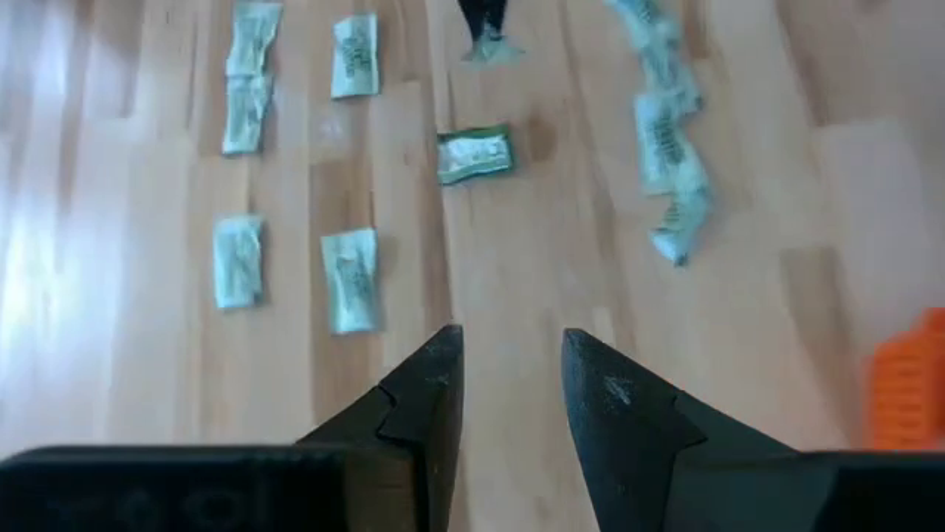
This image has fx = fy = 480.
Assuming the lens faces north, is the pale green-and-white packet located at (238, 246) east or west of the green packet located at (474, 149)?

west

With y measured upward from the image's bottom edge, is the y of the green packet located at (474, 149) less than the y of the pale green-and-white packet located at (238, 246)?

no

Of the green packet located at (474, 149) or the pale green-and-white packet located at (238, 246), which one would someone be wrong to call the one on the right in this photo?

the pale green-and-white packet

